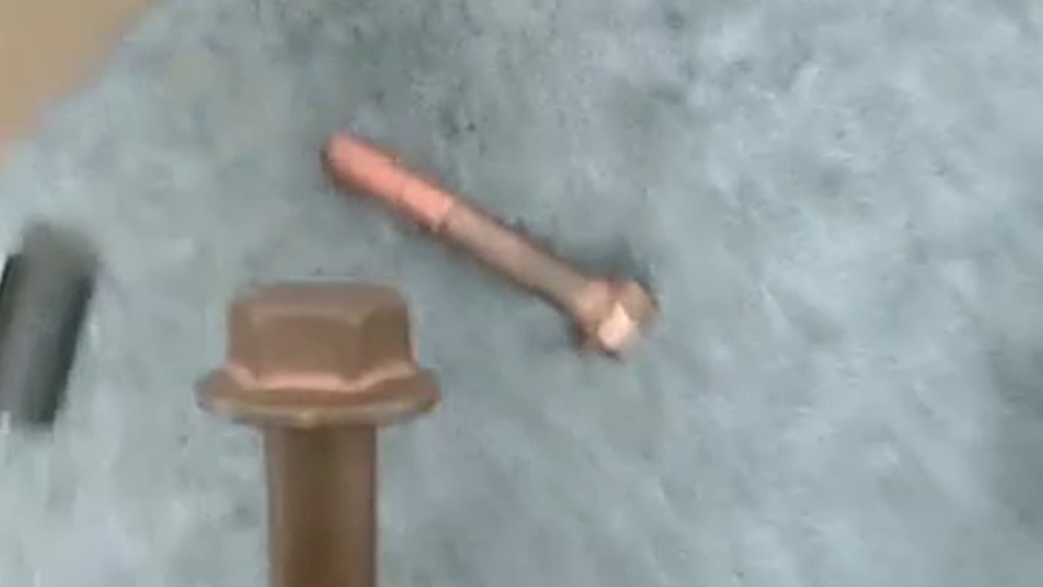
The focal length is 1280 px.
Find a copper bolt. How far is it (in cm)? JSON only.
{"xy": [320, 494], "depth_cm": 11.8}
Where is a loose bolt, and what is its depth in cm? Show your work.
Pixel: (483, 243)
Endpoints: (326, 165), (641, 330)
Size in pixels = sqrt((641 - 326)^2 + (330 - 165)^2) = 356 px
Actual size ≈ 7.3 cm
Distance = focal length * actual size / size in pixels = 1280 * 7.3 / 356 = 26.2 cm
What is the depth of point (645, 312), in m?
0.253
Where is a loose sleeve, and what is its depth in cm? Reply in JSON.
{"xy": [35, 323], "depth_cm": 25.7}
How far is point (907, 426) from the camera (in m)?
0.265
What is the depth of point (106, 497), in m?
0.271
